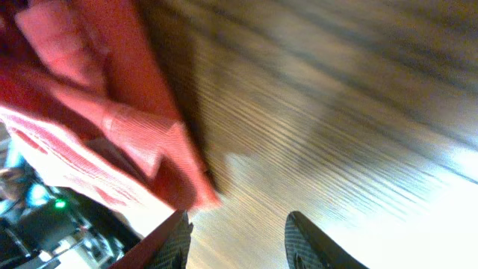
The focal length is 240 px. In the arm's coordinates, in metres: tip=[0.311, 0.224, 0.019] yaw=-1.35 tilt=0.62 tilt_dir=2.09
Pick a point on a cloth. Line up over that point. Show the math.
Cloth: pixel (63, 122)
Where the gripper would land: (273, 177)
Offset right in the image ≈ -0.100 m
Offset up in the image ≈ 0.016 m
Image right, in the arm's axes = (cos(yaw), sin(yaw)) = (cos(-1.35), sin(-1.35)) = (0.219, -0.976)
Image up, in the arm's axes = (-sin(yaw), cos(yaw)) = (0.976, 0.219)
Move = offset right · image right + offset up · image up = -0.100 · (0.219, -0.976) + 0.016 · (0.976, 0.219) = (-0.006, 0.101) m
New position = tip + move = (0.311, 0.224) + (-0.006, 0.101) = (0.305, 0.325) m
Length of the move = √((-0.006)² + 0.101²) = 0.101 m
Lined up before moving (within 0.02 m)? 0.101 ≥ 0.02, so no
